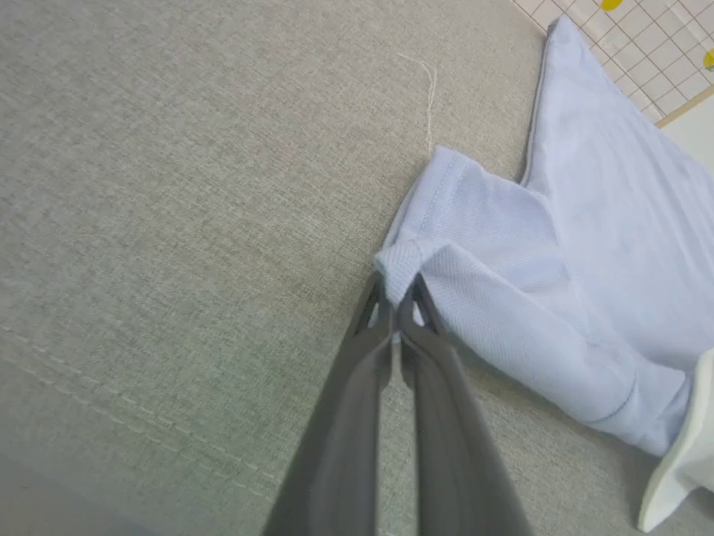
Distance from camera to the spot at pixel <212, 382>: does it exceed 81 mm?

yes

Is the spot at pixel <280, 27> less than 100 mm out from the lens?

no

From this vantage point, how far off is the spot at pixel <698, 457> (millimetres)?

152 mm

which is deeper the spot at pixel <230, 186> or the spot at pixel <550, 142>

the spot at pixel <550, 142>

The spot at pixel <212, 382> is how far from the spot at pixel <196, 224> (millimetres)?

54 mm

Quick one: depth of the spot at pixel <196, 224> (millimetres)?

131 mm

Need depth of the spot at pixel <573, 41> from the camera. [millimetres]

318 mm

